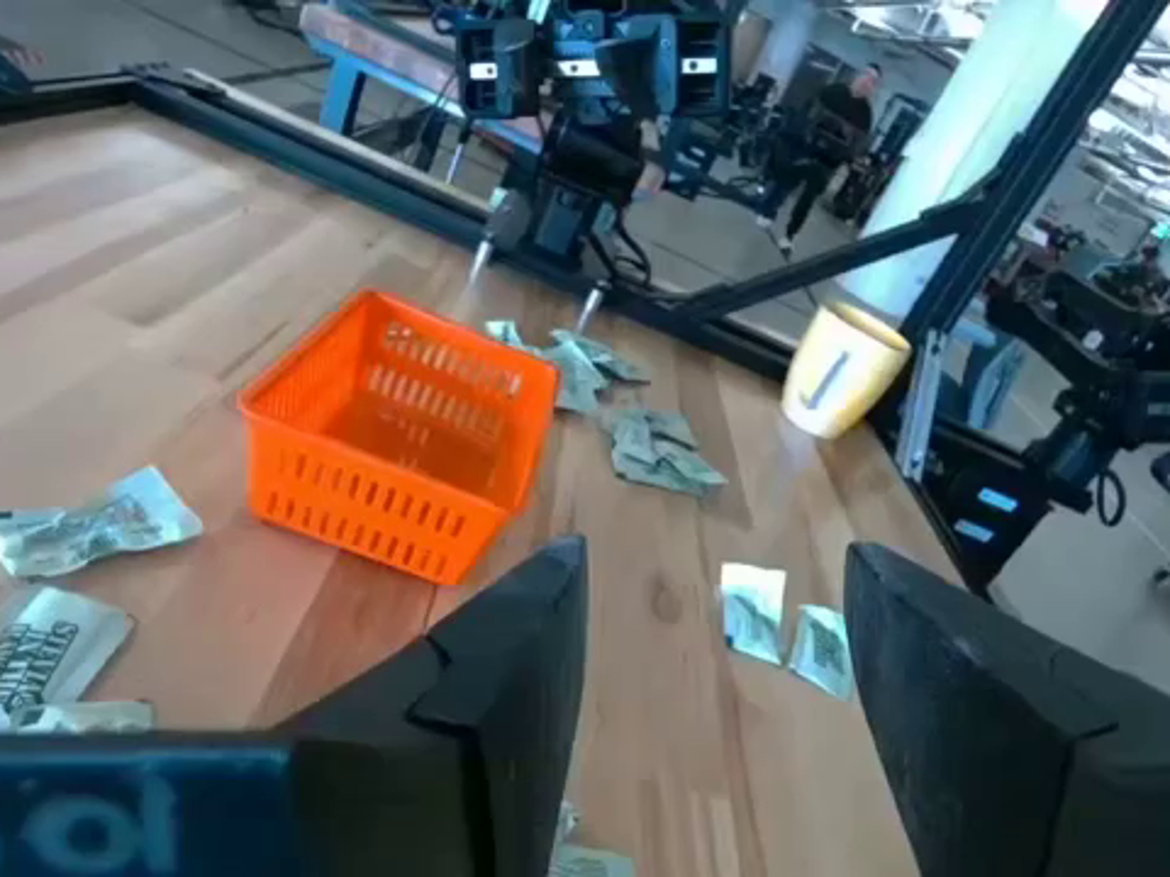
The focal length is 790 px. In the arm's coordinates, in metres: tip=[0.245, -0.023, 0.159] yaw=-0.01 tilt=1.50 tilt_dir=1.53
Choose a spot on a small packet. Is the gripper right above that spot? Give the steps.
Small packet: pixel (52, 539)
Going straight down, the gripper lands: below the picture
Gap right in the picture ≈ -0.170 m
Gap up in the picture ≈ 0.140 m
Picture right, in the arm's axes = (cos(yaw), sin(yaw)) = (cos(-0.01), sin(-0.01)) = (1.000, -0.010)
Picture up, in the arm's axes = (-sin(yaw), cos(yaw)) = (0.010, 1.000)
Move = gap right · picture right + gap up · picture up = -0.170 · (1.000, -0.010) + 0.140 · (0.010, 1.000) = (-0.169, 0.142) m
Goal = tip + move = (0.245, -0.023) + (-0.169, 0.142) = (0.076, 0.119) m
Distance to move = √((-0.169)² + 0.142²) = 0.221 m
Lined up (within 0.02 m)? 0.221 ≥ 0.02, so no
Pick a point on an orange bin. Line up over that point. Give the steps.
Orange bin: pixel (398, 412)
Going straight down, the gripper lands: below the picture
Gap right in the picture ≈ -0.101 m
Gap up in the picture ≈ 0.307 m
Picture right, in the arm's axes = (cos(yaw), sin(yaw)) = (cos(-0.01), sin(-0.01)) = (1.000, -0.010)
Picture up, in the arm's axes = (-sin(yaw), cos(yaw)) = (0.010, 1.000)
Move = gap right · picture right + gap up · picture up = -0.101 · (1.000, -0.010) + 0.307 · (0.010, 1.000) = (-0.098, 0.308) m
Goal = tip + move = (0.245, -0.023) + (-0.098, 0.308) = (0.147, 0.285) m
Distance to move = √((-0.098)² + 0.308²) = 0.323 m
Lined up before the move (within 0.02 m)? 0.323 ≥ 0.02, so no
